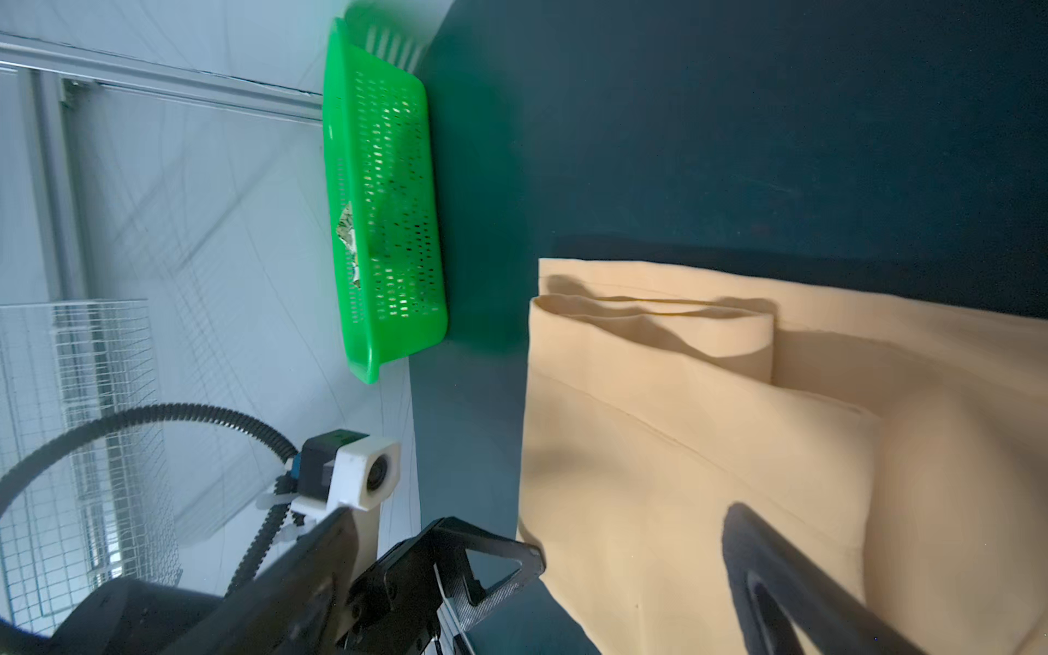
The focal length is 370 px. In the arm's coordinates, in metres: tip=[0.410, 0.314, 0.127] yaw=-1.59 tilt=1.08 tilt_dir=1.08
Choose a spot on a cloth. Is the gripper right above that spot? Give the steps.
Cloth: pixel (853, 412)
Going straight down, the gripper lands at: (733, 450)
Offset right in the picture ≈ 0.035 m
Offset up in the picture ≈ 0.022 m
Picture right, in the arm's axes = (cos(yaw), sin(yaw)) = (cos(-1.59), sin(-1.59)) = (-0.019, -1.000)
Picture up, in the arm's axes = (-sin(yaw), cos(yaw)) = (1.000, -0.019)
Move = offset right × picture right + offset up × picture up = 0.035 × (-0.019, -1.000) + 0.022 × (1.000, -0.019) = (0.021, -0.035) m
Target = tip + move = (0.410, 0.314) + (0.021, -0.035) = (0.431, 0.279) m
Length of the move = √(0.021² + (-0.035)²) = 0.041 m
Lined up (within 0.02 m)? 0.041 ≥ 0.02, so no
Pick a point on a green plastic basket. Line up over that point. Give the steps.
Green plastic basket: pixel (376, 117)
Going straight down, the gripper lands at: (733, 450)
Offset right in the picture ≈ -0.351 m
Offset up in the picture ≈ 0.233 m
Picture right, in the arm's axes = (cos(yaw), sin(yaw)) = (cos(-1.59), sin(-1.59)) = (-0.019, -1.000)
Picture up, in the arm's axes = (-sin(yaw), cos(yaw)) = (1.000, -0.019)
Move = offset right × picture right + offset up × picture up = -0.351 × (-0.019, -1.000) + 0.233 × (1.000, -0.019) = (0.240, 0.347) m
Target = tip + move = (0.410, 0.314) + (0.240, 0.347) = (0.650, 0.661) m
Length of the move = √(0.240² + 0.347²) = 0.422 m
Lined up before the move (within 0.02 m)? 0.422 ≥ 0.02, so no
